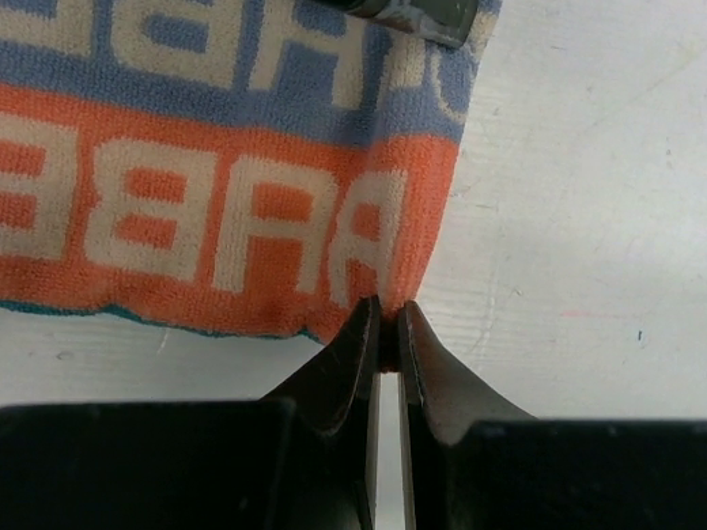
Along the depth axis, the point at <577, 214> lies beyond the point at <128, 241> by 38 mm.
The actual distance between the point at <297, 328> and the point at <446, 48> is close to 97 mm.
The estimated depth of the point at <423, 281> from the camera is 199 mm.
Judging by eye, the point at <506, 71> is 191 mm from the camera.
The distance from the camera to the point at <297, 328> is 177 mm.
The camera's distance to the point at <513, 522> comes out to 29 mm.
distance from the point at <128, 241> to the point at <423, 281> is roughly 100 mm
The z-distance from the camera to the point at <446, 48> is 136 mm.
